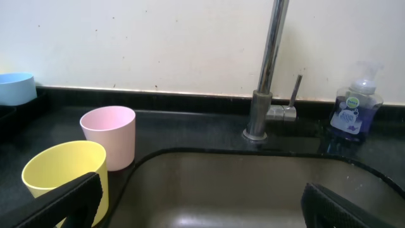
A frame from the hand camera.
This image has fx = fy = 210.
How far must the end effector move forward until its tips are level with the pink cup at 108,136? I need it in centimetres. The along-axis distance from the fingertips to the pink cup at 108,136 works out to 13.2 centimeters.
In order to align with the yellow cup at 63,174, should the arm translate left or right? The yellow cup at 63,174 is positioned to the gripper's left.
For alignment with the soap bottle at 357,108, what lateral step should the arm take? I need it in centimetres. Taken left-right from the claw, the soap bottle at 357,108 is located 27.3 centimeters to the right.
Side of the pink cup at 108,136 with respect to the end effector: left or right? In this image, the pink cup at 108,136 sits on the gripper's left.
how far left-right is the tap at 269,75 relative to the hand
I need it in centimetres. The TCP must translate sideways to align with the tap at 269,75, by 9.3 centimeters to the right.
Along the approach vector, what's the offset from the TCP to the soap bottle at 357,108? I need it in centimetres. The along-axis distance from the fingertips to the soap bottle at 357,108 works out to 27.8 centimeters.
After going 20 centimeters forward, am I still short of the yellow cup at 63,174? No
